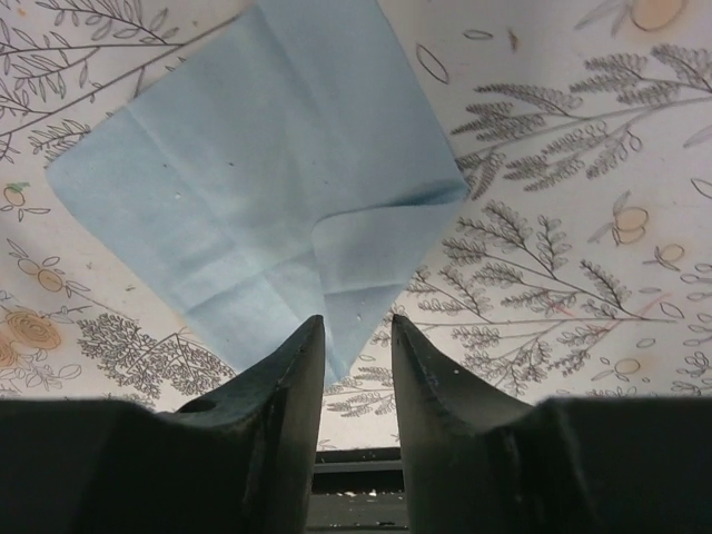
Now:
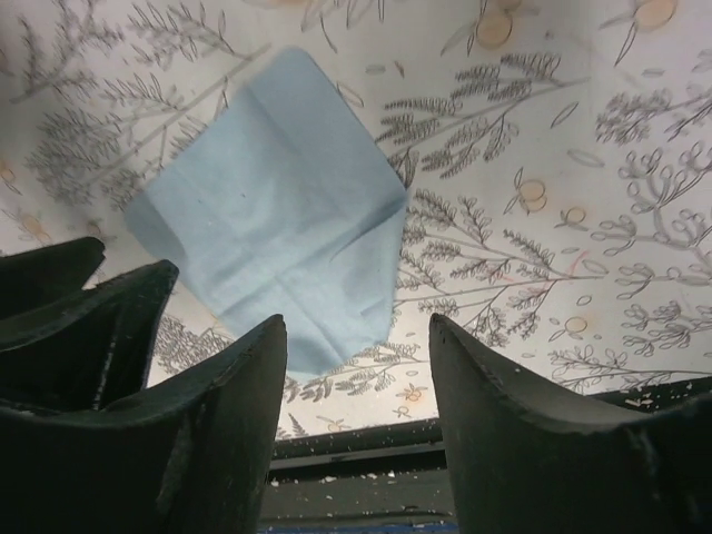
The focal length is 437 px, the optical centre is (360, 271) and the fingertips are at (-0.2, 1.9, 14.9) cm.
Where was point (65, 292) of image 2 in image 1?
out of view
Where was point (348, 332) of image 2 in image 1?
[347, 345]
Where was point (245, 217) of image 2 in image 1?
[230, 194]
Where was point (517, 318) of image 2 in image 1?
[564, 355]
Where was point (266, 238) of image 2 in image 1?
[256, 224]
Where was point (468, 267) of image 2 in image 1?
[526, 296]
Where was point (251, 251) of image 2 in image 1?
[234, 239]
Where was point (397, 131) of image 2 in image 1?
[485, 124]
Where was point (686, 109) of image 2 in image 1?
out of view
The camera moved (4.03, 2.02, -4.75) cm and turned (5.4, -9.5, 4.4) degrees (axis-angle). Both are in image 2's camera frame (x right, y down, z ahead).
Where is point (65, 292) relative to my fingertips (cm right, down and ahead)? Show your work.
In image 1: out of view, so can't triangulate
Estimated depth: about 22.3 cm
Right of the camera: about -15.3 cm
Down from the camera: about 1.1 cm
Offset = (right, down, depth) - fingertips = (-15.3, 1.1, 22.3) - (-0.2, 1.9, 14.9) = (-15.1, -0.8, 7.4) cm
Between the fingers? no
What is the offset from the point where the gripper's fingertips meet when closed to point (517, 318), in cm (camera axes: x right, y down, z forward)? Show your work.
In image 1: (564, 355)
Lens distortion: small
Without the rotation = (564, 355) rotated by (-5.4, 9.5, -4.4) degrees = (675, 389)
Parallax in x = 675 - 517 = 158 px
Pixels from centre = 675 - 360 = 315 px
Depth = (focal length * move right - pixels from centre * move ahead) / parallax = (437 * 4.03 - 315 * (-4.75)) / 158 = (1761.11 - (-1496.25)) / 158 = 3257.36 / 158 = 20.6 cm
Right of the camera = (x - centre x) * depth / focal length = (517 - 360) * 20.6 / 437 = 7.4 cm
Down from the camera = (y - centre y) * depth / focal length = (318 - 271) * 20.6 / 437 = 2.2 cm
Offset = (right, down, depth) - fingertips = (7.4, 2.2, 20.6) - (-0.2, 1.9, 14.9) = (7.6, 0.3, 5.7) cm
Between the fingers? no
